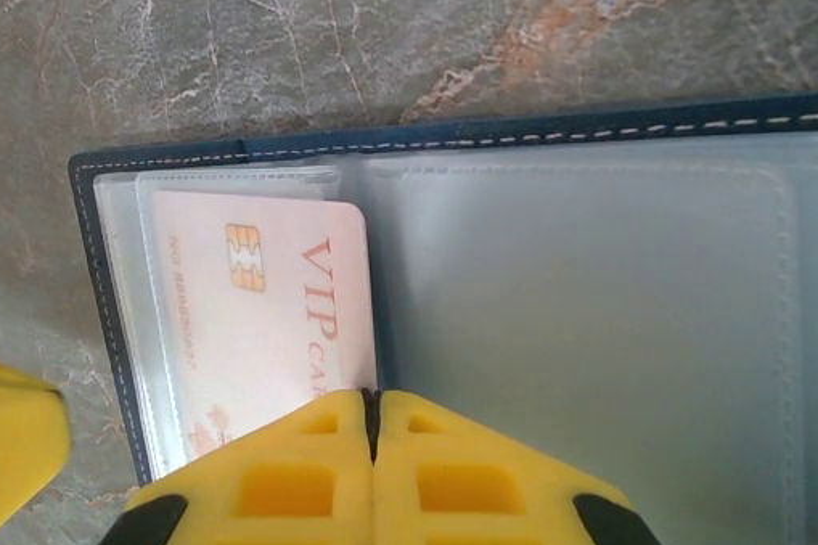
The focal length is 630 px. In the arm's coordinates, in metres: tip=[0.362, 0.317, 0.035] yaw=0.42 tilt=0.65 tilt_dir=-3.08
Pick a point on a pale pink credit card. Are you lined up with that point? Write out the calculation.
Pale pink credit card: at (267, 290)
Where the gripper would land if lowered vertically: (427, 384)
Offset right in the image ≈ -0.029 m
Offset up in the image ≈ 0.012 m
Image right, in the arm's axes = (cos(yaw), sin(yaw)) = (cos(0.42), sin(0.42)) = (0.913, 0.408)
Image up, in the arm's axes = (-sin(yaw), cos(yaw)) = (-0.408, 0.913)
Move = offset right × image right + offset up × image up = -0.029 × (0.913, 0.408) + 0.012 × (-0.408, 0.913) = (-0.031, -0.001) m
Target = tip + move = (0.362, 0.317) + (-0.031, -0.001) = (0.331, 0.316) m
Length of the move = √((-0.031)² + (-0.001)²) = 0.031 m
Lined up (within 0.02 m)? 0.031 ≥ 0.02, so no
